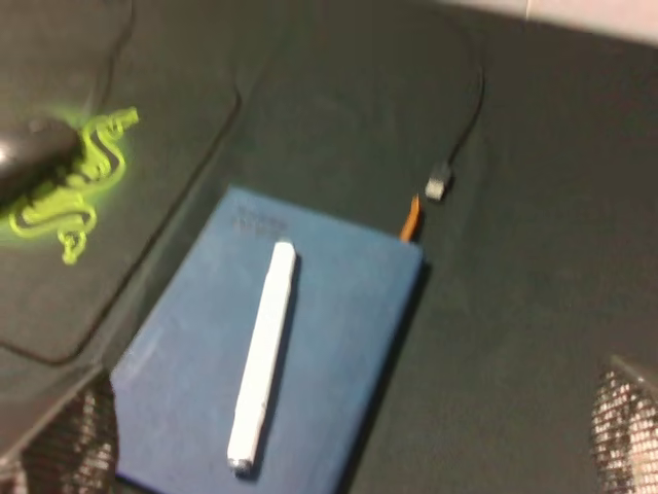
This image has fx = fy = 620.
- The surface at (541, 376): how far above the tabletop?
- 0 inches
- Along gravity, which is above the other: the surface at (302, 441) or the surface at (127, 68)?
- The surface at (302, 441)
